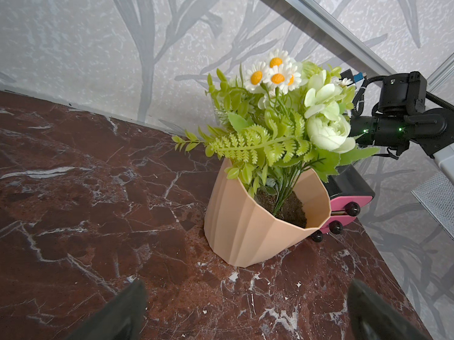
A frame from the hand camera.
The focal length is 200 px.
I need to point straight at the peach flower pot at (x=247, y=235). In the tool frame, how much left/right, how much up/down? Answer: right: 0.4 cm; down: 12.2 cm
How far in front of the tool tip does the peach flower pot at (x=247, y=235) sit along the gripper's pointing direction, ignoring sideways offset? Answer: ~17.0 cm
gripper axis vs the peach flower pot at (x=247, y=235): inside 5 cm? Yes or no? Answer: no
